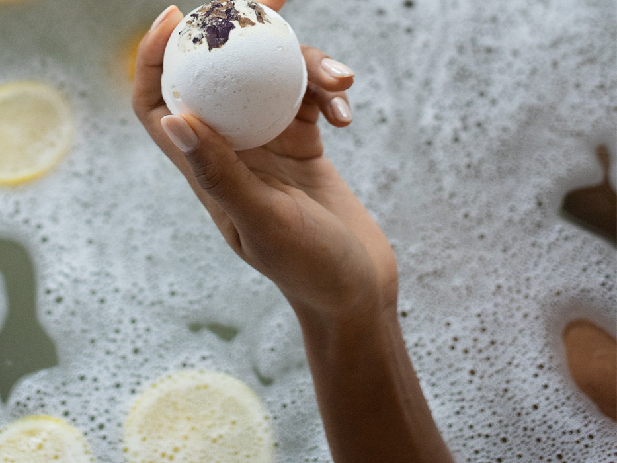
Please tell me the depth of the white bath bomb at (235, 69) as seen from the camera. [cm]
Close to 38.7 centimeters.
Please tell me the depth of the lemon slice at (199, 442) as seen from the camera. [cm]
Close to 53.2 centimeters.
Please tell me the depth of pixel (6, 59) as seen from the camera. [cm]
Close to 64.2 centimeters.
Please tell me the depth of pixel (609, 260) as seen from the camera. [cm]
Close to 56.5 centimeters.
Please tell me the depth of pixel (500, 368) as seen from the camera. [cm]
Close to 54.7 centimeters.
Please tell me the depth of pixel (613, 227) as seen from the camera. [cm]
Close to 57.4 centimeters.
